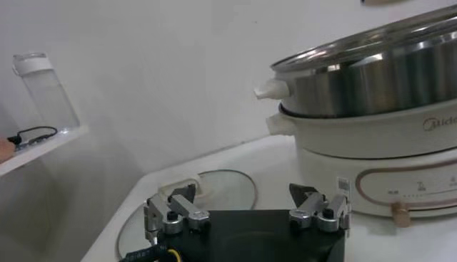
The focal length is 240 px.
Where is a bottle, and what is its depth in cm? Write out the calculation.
Pixel: (33, 68)
Edges: (25, 54), (66, 130)
Span in the image = √((66 − 25)² + (130 − 54)²) = 86 px
True span ≈ 19.9 cm
Distance from the camera = focal length × true span ÷ span in the image = 240 × 19.9 ÷ 86 = 55.5 cm
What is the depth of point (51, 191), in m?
0.76
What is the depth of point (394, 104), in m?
0.23
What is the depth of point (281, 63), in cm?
42.6
